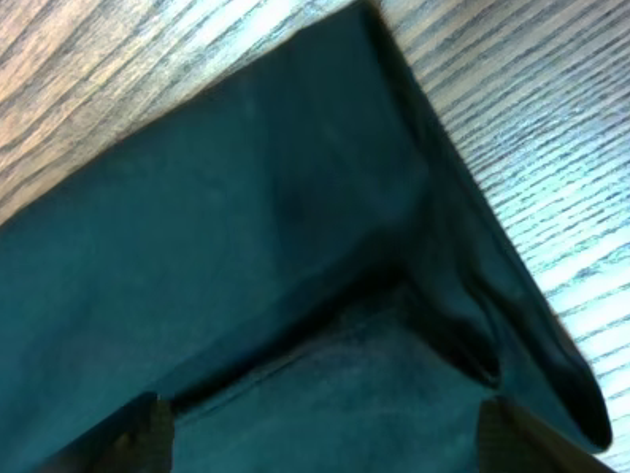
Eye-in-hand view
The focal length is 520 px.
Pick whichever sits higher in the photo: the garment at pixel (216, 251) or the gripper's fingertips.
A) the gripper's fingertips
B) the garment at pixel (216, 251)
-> B) the garment at pixel (216, 251)
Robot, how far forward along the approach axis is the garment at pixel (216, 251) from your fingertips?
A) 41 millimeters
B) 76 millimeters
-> B) 76 millimeters
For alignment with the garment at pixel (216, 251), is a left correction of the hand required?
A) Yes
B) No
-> A) Yes
